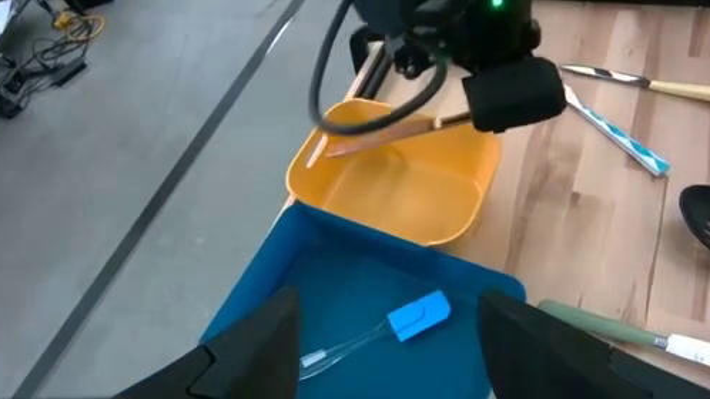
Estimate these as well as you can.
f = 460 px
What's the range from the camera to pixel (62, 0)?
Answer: I'd say 279.7 centimetres.
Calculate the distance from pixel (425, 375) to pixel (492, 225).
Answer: ~17.5 centimetres
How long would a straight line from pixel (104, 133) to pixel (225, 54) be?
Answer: Around 67.0 centimetres.
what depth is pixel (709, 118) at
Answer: Close to 51.4 centimetres.
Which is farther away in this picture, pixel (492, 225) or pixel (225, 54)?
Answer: It's pixel (225, 54).
